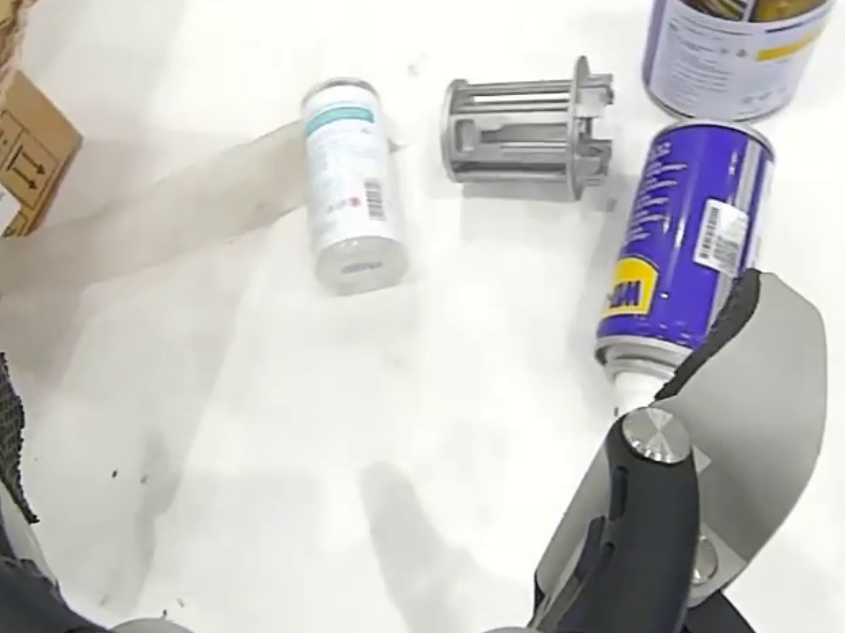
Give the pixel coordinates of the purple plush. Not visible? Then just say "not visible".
not visible

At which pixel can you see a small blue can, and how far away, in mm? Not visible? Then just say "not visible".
<684, 244>, 214 mm

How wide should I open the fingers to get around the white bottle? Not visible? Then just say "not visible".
40 mm or so.

